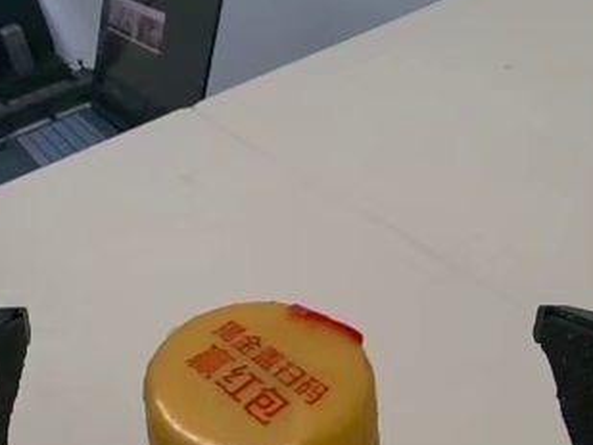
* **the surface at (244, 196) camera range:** 0.516 m.
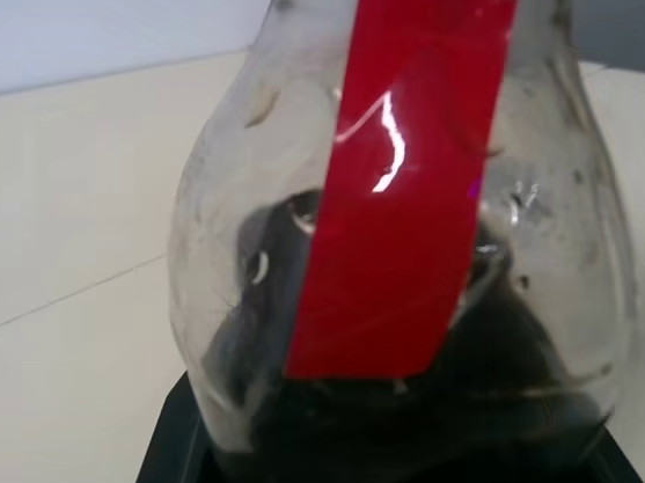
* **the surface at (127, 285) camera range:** 0.219 m.
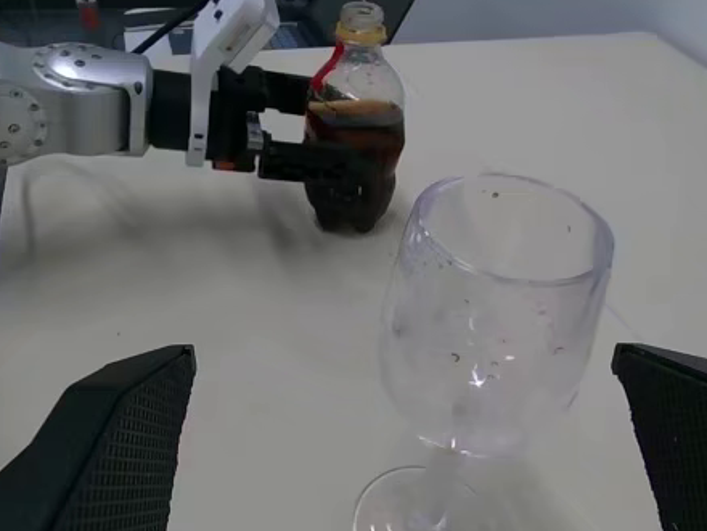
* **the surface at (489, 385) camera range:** 0.194 m.
